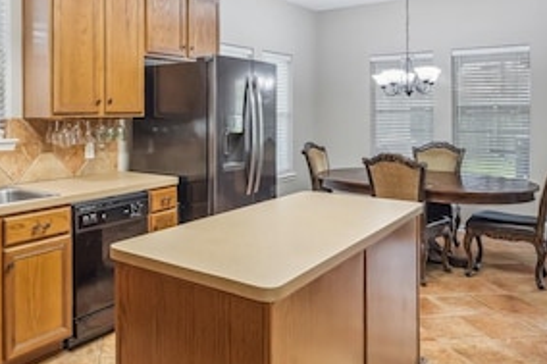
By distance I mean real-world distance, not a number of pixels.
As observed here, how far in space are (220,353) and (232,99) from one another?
2330 millimetres

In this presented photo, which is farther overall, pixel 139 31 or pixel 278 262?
pixel 139 31

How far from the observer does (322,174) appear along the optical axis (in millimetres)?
5064

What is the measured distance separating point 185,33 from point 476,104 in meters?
3.52

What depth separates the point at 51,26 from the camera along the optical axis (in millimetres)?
2785

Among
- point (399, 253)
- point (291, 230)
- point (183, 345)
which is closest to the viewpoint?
point (183, 345)

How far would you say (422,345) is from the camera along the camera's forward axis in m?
3.37

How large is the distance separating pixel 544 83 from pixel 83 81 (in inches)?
184

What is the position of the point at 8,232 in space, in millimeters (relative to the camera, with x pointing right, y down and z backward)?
(-1300, 250, -2371)

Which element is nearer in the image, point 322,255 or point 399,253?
point 322,255

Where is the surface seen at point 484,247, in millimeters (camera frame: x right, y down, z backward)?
(1953, 565, -5724)

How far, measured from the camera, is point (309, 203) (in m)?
2.53

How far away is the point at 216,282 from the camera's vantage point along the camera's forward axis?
146cm

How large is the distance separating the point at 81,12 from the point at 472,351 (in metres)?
3.02

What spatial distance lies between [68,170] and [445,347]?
8.26 feet

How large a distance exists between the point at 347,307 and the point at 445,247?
10.8 ft

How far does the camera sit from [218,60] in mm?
3424

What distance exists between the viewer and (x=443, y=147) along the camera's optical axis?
538 cm

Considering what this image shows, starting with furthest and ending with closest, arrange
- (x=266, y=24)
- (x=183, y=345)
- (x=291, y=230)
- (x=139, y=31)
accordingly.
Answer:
(x=266, y=24)
(x=139, y=31)
(x=291, y=230)
(x=183, y=345)

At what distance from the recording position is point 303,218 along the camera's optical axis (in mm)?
2202

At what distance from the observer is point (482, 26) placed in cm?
588

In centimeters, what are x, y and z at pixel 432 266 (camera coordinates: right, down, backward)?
(129, 67, -500)
